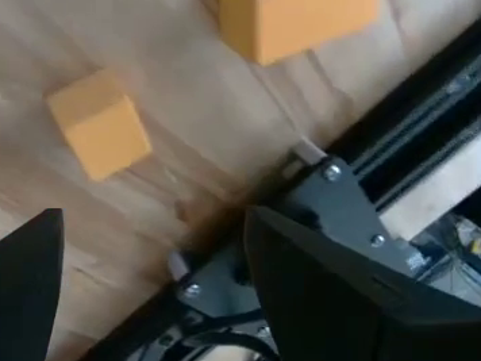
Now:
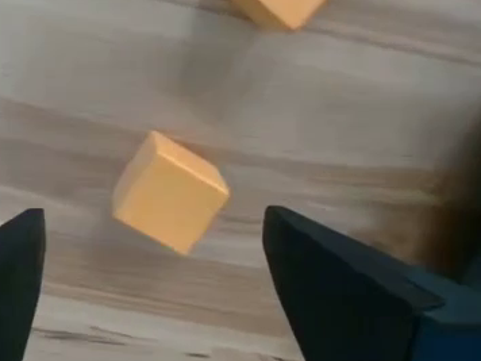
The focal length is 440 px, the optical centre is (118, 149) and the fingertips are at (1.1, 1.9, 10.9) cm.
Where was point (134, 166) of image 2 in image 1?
[89, 94]
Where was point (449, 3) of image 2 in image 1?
[311, 90]
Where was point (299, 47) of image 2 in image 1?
[228, 64]
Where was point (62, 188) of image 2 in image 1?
[1, 75]
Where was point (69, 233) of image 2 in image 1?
out of view
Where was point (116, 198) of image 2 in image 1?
[59, 111]
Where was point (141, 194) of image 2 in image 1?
[95, 126]
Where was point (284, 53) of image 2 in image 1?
[219, 64]
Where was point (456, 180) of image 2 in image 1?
[245, 192]
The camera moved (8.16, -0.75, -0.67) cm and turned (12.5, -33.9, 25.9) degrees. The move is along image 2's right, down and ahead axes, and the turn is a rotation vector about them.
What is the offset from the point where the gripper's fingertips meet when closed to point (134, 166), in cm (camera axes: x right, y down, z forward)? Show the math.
In image 1: (89, 94)
Lens distortion: small
Corrected for the turn = (89, 94) rotated by (-12.5, 33.9, -25.9) degrees = (362, 144)
Parallax in x = 362 - 134 = 228 px
Pixels from centre = 362 - 118 = 244 px
Depth = (focal length × move right - pixels from centre × move ahead) / parallax = (440 × 8.16 - 244 × (-0.67)) / 228 = (3590.4 - (-163.48)) / 228 = 3753.88 / 228 = 16.5 cm
Right of the camera = (x - centre x) × depth / focal length = (134 - 118) × 16.5 / 440 = 0.6 cm
Down from the camera = (y - centre y) × depth / focal length = (166 - 149) × 16.5 / 440 = 0.6 cm
Offset = (right, down, depth) - fingertips = (0.6, 0.6, 16.5) - (1.1, 1.9, 10.9) = (-0.5, -1.3, 5.6) cm
If I closed now, would that point be between the fingertips? no
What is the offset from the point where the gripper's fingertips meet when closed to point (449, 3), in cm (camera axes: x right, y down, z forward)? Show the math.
In image 1: (311, 90)
Lens distortion: small
Corrected for the turn = (311, 90) rotated by (-12.5, 33.9, -25.9) degrees = (707, -26)
Parallax in x = 707 - 449 = 258 px
Pixels from centre = 707 - 118 = 589 px
Depth = (focal length × move right - pixels from centre × move ahead) / parallax = (440 × 8.16 - 589 × (-0.67)) / 258 = (3590.4 - (-394.63)) / 258 = 3985.03 / 258 = 15.4 cm
Right of the camera = (x - centre x) × depth / focal length = (449 - 118) × 15.4 / 440 = 11.6 cm
Down from the camera = (y - centre y) × depth / focal length = (3 - 149) × 15.4 / 440 = -5.1 cm
Offset = (right, down, depth) - fingertips = (11.6, -5.1, 15.4) - (1.1, 1.9, 10.9) = (10.5, -7.0, 4.5) cm
If I closed now, would that point be between the fingertips? no
